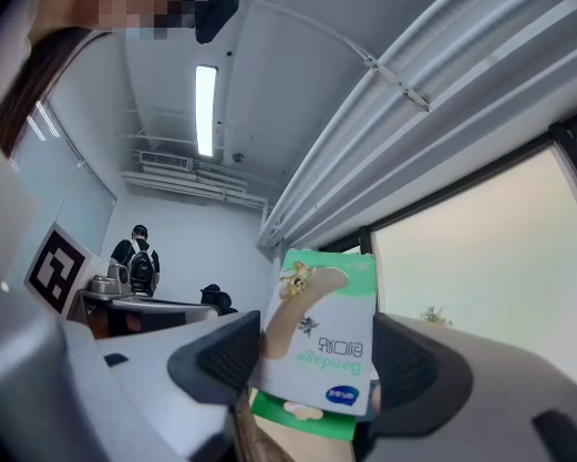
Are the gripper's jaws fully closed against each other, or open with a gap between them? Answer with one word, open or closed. Open
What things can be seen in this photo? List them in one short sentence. There is a bandage box between dark gripper jaws, a black-and-white square marker, a ceiling light, pipes, and a person wearing a backpack.
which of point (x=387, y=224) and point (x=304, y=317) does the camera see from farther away Point (x=387, y=224)
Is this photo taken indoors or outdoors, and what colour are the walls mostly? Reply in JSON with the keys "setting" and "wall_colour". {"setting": "indoors", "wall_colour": "white"}
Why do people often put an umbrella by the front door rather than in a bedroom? To grab it when leaving
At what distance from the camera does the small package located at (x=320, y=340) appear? Roughly 0.3 ft
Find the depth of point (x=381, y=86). Roughly 1.8 ft
